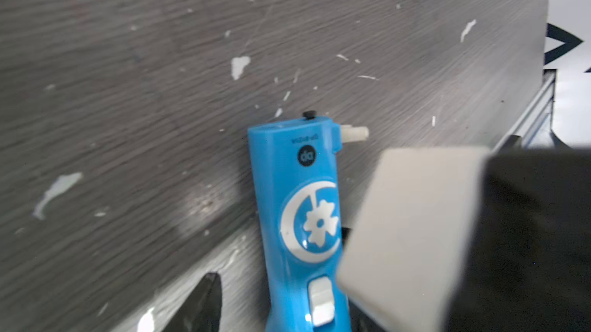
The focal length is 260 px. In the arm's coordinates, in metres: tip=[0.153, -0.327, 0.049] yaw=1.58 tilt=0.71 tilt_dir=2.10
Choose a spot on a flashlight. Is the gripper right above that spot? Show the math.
Flashlight: pixel (299, 240)
Going straight down, the gripper lands at: (276, 283)
Error right in the image ≈ 0.007 m
Error up in the image ≈ 0.016 m
Image right, in the arm's axes = (cos(yaw), sin(yaw)) = (cos(1.58), sin(1.58)) = (-0.009, 1.000)
Image up, in the arm's axes = (-sin(yaw), cos(yaw)) = (-1.000, -0.009)
Move = error right × image right + error up × image up = 0.007 × (-0.009, 1.000) + 0.016 × (-1.000, -0.009) = (-0.016, 0.007) m
Goal = tip + move = (0.153, -0.327) + (-0.016, 0.007) = (0.137, -0.320) m
Distance to move = √((-0.016)² + 0.007²) = 0.017 m
Lined up (within 0.02 m)? 0.017 < 0.02, so yes
